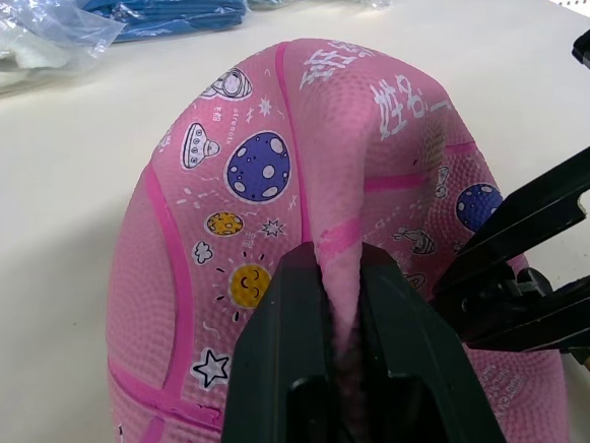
Estimate the distance from the camera to point x=258, y=271. Answer: About 107mm.
I'm checking: point x=427, y=143 further than 53mm from the camera? Answer: Yes.
For point x=296, y=59 and point x=440, y=344, how much farther from the camera is the first? Answer: About 51mm.
Relative to the camera, is point x=153, y=278 farther off than point x=350, y=265? Answer: Yes.
How far away does point x=252, y=214 sit from the point where this was shot? Answer: About 114mm.
What's the as-the-crow-flies distance from point x=258, y=271 to point x=440, y=344? Answer: About 55mm.
